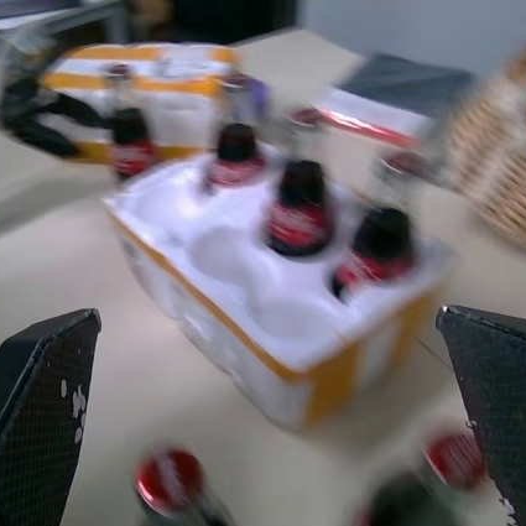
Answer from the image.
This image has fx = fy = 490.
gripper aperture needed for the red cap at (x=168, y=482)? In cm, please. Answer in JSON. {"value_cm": 2.6}
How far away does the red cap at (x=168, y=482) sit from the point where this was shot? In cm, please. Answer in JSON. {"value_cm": 19.0}
